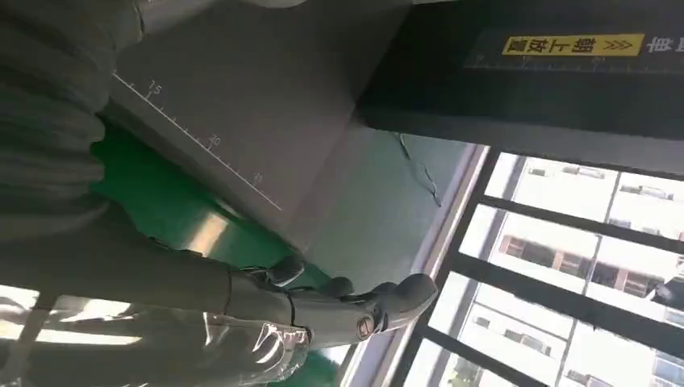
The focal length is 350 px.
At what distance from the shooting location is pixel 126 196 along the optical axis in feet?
0.609
